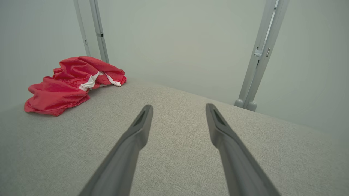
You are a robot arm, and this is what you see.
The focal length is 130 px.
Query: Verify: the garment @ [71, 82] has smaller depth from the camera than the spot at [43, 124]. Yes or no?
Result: No
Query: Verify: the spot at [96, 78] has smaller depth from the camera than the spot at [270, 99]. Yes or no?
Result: Yes
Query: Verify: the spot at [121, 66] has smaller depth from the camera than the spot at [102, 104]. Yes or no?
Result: No
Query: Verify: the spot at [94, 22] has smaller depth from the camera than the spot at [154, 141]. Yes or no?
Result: No
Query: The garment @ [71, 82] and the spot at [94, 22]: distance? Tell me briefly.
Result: Going straight from the garment @ [71, 82] to the spot at [94, 22] covers 68.9 centimetres.
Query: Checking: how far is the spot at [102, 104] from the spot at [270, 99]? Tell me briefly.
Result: distance from the spot at [102, 104] to the spot at [270, 99] is roughly 69.1 centimetres
